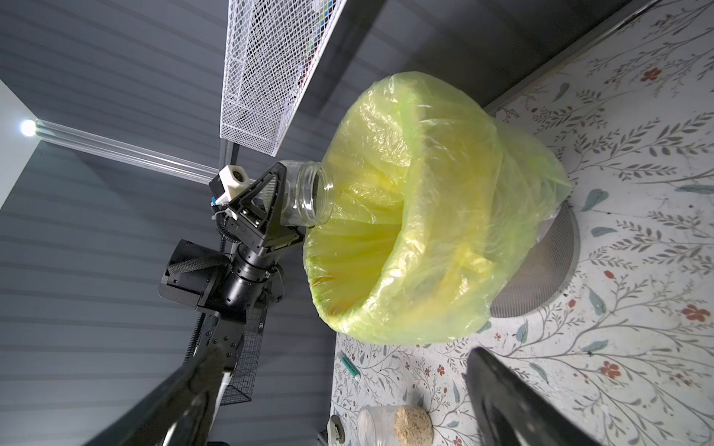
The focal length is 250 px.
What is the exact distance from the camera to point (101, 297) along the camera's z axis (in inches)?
25.90

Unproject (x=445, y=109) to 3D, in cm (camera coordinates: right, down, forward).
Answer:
(7.6, -7.8, 19.1)

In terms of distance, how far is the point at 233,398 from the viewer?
686mm

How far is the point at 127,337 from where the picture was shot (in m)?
0.66

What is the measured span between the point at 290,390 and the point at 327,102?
804 mm

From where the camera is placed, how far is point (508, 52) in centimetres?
40.6

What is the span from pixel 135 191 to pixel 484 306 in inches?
36.90

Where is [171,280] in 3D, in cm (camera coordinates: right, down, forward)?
(-21.1, 6.9, 30.2)

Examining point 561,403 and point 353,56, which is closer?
point 561,403

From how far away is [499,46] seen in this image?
1.308 feet

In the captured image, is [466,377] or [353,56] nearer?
[466,377]

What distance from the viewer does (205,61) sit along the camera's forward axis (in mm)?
475

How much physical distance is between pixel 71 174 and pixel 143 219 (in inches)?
8.12

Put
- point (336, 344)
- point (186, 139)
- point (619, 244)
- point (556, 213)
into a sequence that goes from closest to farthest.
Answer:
point (556, 213) → point (619, 244) → point (186, 139) → point (336, 344)

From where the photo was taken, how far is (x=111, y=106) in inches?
23.55

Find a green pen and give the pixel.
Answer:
(351,367)

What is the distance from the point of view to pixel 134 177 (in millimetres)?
763

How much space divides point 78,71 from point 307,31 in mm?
516
